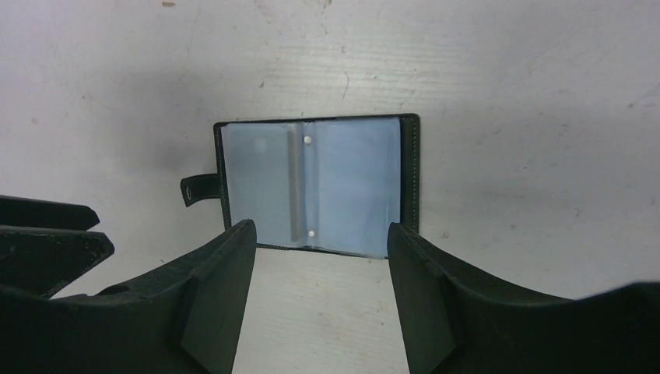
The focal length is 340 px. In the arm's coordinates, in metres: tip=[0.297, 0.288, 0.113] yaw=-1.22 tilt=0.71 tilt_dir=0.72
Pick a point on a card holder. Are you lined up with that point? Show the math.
Card holder: at (317, 177)
Where the gripper would land, going straight down: (364, 183)
Gap right in the image ≈ -0.037 m
Gap up in the image ≈ 0.002 m
Image right, in the arm's axes = (cos(yaw), sin(yaw)) = (cos(-1.22), sin(-1.22)) = (0.344, -0.939)
Image up, in the arm's axes = (-sin(yaw), cos(yaw)) = (0.939, 0.344)
Move = gap right × image right + gap up × image up = -0.037 × (0.344, -0.939) + 0.002 × (0.939, 0.344) = (-0.011, 0.035) m
Goal = tip + move = (0.297, 0.288) + (-0.011, 0.035) = (0.286, 0.323) m
Length of the move = √((-0.011)² + 0.035²) = 0.037 m
Lined up (within 0.02 m)? 0.037 ≥ 0.02, so no
